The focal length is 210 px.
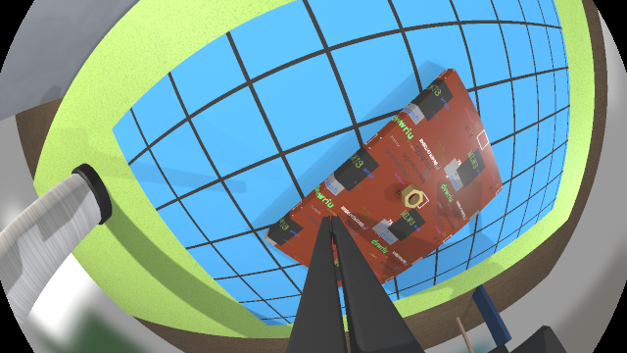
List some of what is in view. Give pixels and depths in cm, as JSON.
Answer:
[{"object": "nut", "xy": [412, 200], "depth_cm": 15.7}, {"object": "book", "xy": [391, 162], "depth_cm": 14.6}]

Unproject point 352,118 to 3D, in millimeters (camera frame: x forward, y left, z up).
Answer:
(143, -28, 42)

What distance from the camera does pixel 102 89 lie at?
119mm

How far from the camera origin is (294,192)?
0.556 feet

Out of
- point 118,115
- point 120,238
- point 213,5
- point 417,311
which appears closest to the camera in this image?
point 213,5

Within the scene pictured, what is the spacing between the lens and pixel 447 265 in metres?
0.22

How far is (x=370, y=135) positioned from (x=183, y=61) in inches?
6.25

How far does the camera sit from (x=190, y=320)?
0.31m

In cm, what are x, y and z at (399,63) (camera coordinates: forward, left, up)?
(12.5, -6.2, 8.2)

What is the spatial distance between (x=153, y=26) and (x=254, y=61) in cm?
10.7

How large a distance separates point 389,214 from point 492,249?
234mm

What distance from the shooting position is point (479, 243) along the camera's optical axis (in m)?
0.21

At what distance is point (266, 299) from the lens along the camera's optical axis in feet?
0.80

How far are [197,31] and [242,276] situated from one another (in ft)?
0.84

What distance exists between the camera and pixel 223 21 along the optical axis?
0.360 feet

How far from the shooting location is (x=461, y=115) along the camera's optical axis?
0.421 ft

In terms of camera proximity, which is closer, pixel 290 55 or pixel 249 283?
pixel 290 55

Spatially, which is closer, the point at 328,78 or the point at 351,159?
the point at 328,78
